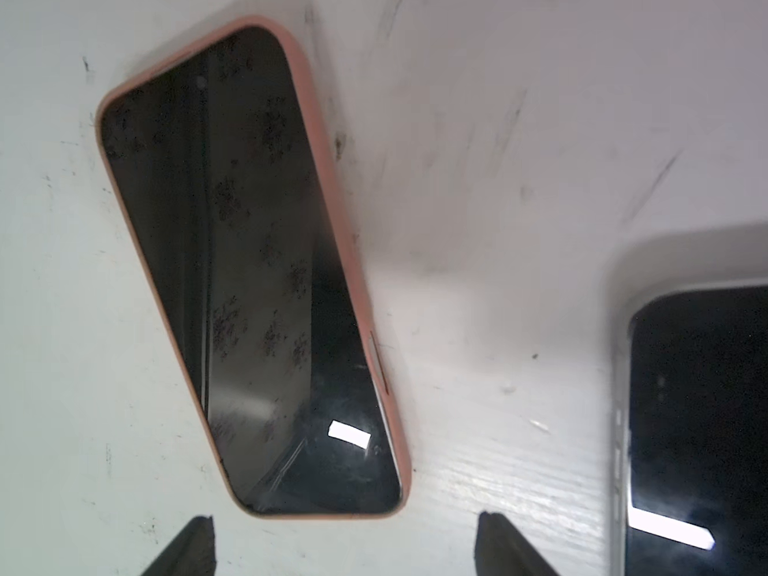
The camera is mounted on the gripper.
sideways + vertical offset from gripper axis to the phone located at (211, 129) Left by 4.0 centimeters, up by 8.2 centimeters.
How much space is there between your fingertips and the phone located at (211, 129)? 11.1 centimeters.
